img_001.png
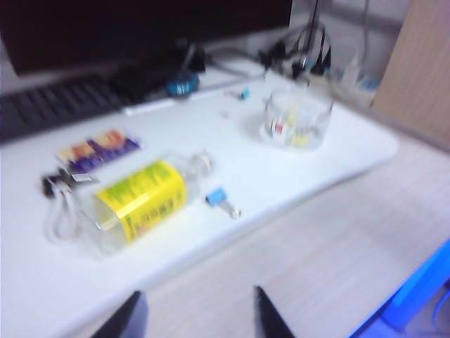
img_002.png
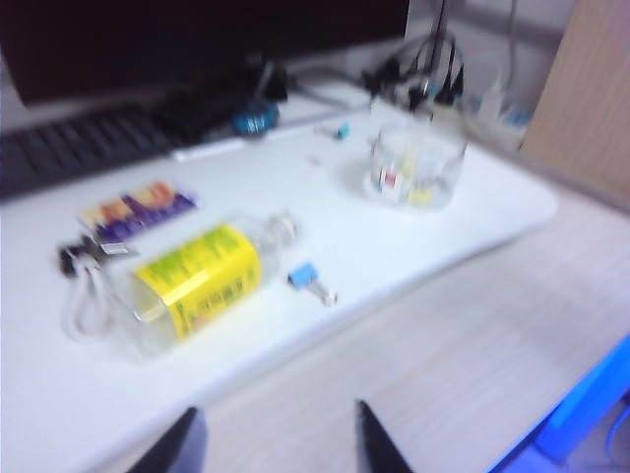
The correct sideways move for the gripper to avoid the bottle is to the right.
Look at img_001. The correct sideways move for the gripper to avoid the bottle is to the right.
